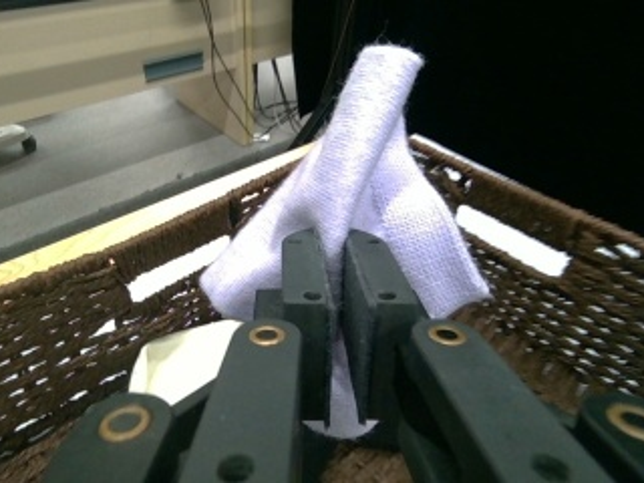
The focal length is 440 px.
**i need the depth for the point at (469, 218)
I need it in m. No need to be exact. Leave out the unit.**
0.4

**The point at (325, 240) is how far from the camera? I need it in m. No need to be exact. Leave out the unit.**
0.1

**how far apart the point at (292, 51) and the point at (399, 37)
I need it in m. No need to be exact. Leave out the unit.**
0.4

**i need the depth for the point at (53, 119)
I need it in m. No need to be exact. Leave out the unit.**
1.9

